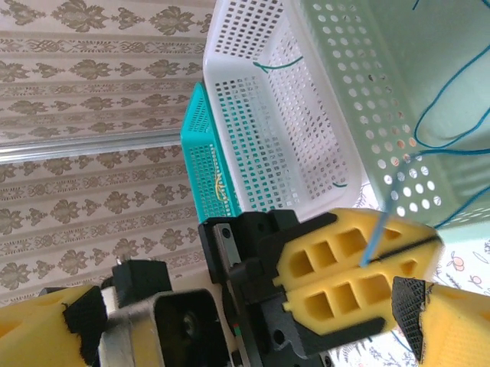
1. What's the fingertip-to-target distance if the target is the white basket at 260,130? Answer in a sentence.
The gap between the jaw tips and the white basket at 260,130 is about 441 mm.
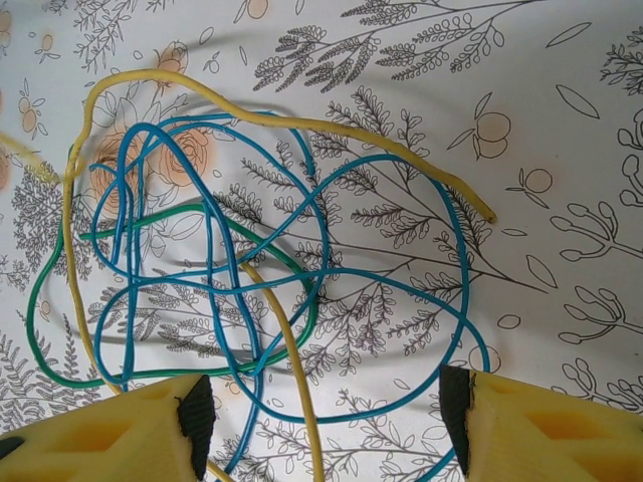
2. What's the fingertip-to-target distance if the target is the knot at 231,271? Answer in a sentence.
The gap between the jaw tips and the knot at 231,271 is about 64 mm.
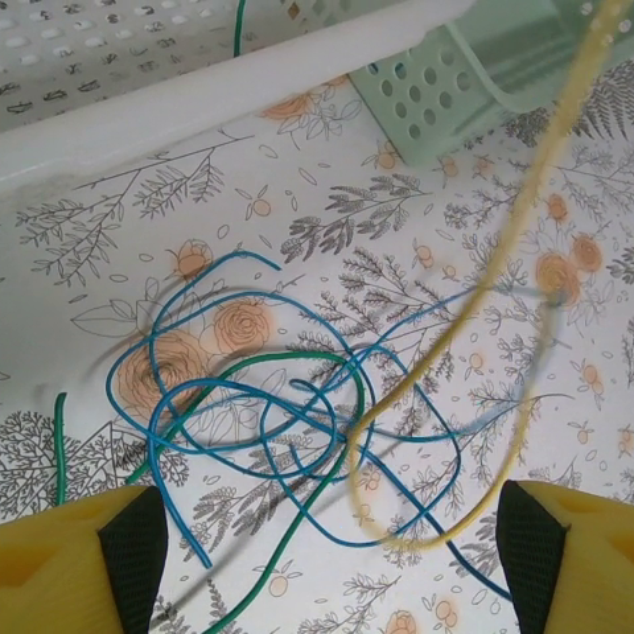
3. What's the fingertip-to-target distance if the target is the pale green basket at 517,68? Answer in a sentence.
The gap between the jaw tips and the pale green basket at 517,68 is about 388 mm.
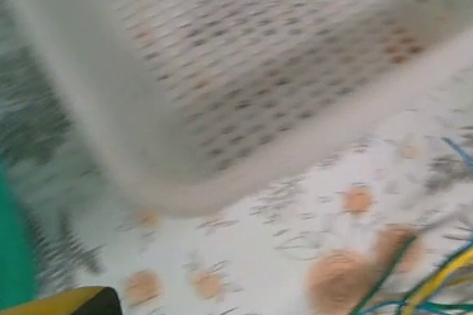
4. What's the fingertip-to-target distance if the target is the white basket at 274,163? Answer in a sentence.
The gap between the jaw tips and the white basket at 274,163 is about 118 mm.
